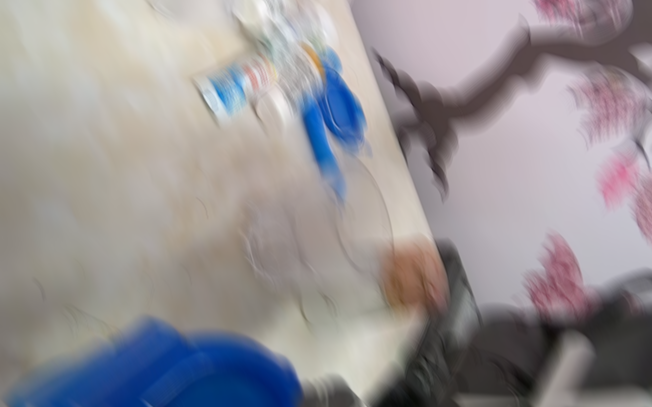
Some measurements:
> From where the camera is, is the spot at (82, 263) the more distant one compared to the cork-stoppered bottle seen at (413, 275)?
No.
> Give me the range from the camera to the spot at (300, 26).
40 centimeters.
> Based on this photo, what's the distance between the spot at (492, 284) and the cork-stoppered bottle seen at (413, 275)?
52 centimeters.
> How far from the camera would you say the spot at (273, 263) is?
30 centimeters.
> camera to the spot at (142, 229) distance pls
24 centimeters.
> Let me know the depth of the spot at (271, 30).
37 centimeters.
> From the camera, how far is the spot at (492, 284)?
75 centimeters.
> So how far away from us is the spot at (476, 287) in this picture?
77 centimeters.
